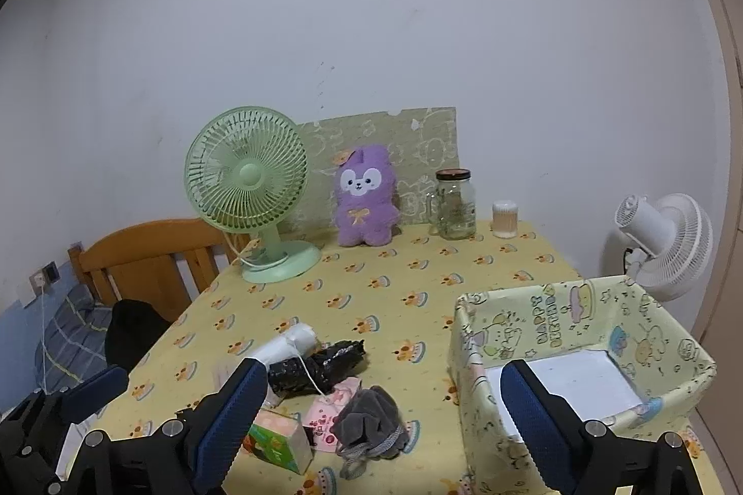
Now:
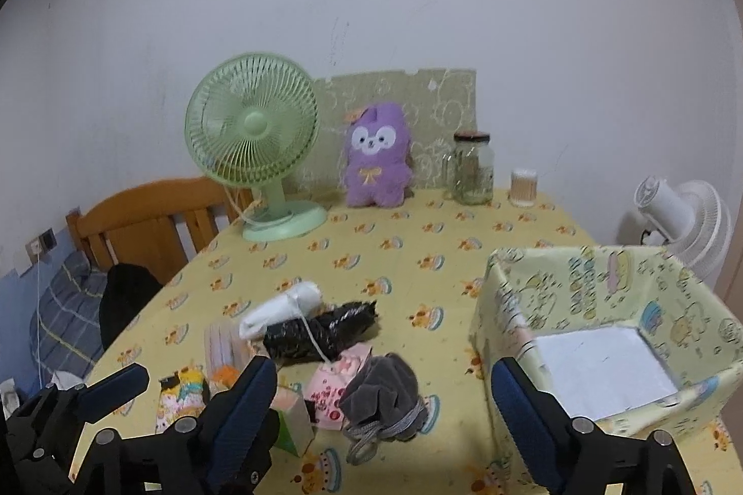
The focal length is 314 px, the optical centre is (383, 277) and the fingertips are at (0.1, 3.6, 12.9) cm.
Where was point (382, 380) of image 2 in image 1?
[366, 409]
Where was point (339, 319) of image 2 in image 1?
[332, 357]
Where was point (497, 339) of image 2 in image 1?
[463, 372]
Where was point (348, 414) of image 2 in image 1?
[340, 437]
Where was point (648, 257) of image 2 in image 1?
[611, 286]
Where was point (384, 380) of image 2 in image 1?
[369, 409]
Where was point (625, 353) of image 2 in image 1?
[592, 375]
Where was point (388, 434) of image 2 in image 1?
[374, 454]
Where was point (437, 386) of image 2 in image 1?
[418, 412]
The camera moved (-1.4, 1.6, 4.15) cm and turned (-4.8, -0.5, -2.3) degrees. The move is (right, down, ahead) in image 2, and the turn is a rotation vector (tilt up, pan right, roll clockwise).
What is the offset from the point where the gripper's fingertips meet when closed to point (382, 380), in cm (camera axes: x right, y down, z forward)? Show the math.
Match in image 1: (366, 409)
Lens distortion: too large to triangulate
Estimated depth ≈ 19.6 cm
Right of the camera ≈ 0.0 cm
Down from the camera ≈ 6.7 cm
Offset = (right, down, depth) − fingertips = (0.0, 6.7, 19.6) − (0.1, 3.6, 12.9) = (-0.1, 3.1, 6.7) cm
Is that point where the fingertips would close? no
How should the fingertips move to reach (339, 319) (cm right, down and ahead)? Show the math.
Match in image 1: (332, 357)
Lens distortion: small
With the camera's turn undone = (332, 357) rotated by (4.8, 0.5, 2.3) degrees = (333, 327)
Disparity in y = 327 − 319 = 8 px, too small to triangulate
Estimated depth ≈ 27.2 cm
Right of the camera = (x − centre x) × depth ÷ focal length = (339 − 383) × 27.2 ÷ 314 = -3.8 cm
Down from the camera = (y − centre y) × depth ÷ focal length = (319 − 277) × 27.2 ÷ 314 = 3.6 cm
Offset = (right, down, depth) − fingertips = (-3.8, 3.6, 27.2) − (0.1, 3.6, 12.9) = (-3.9, 0.0, 14.3) cm
Is that point where the fingertips would close? no
